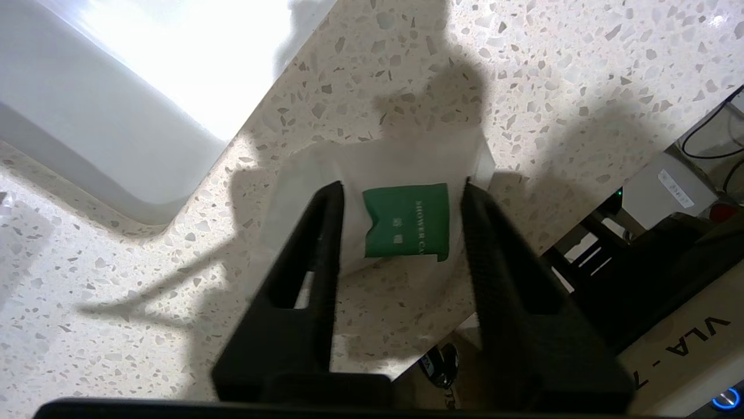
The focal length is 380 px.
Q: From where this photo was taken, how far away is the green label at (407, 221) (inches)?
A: 5.0 inches.
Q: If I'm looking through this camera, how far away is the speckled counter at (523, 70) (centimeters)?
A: 13.0 centimeters.
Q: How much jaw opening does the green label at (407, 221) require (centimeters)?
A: 2.5 centimeters.
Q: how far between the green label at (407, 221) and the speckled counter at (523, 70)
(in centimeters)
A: 6.6 centimeters.
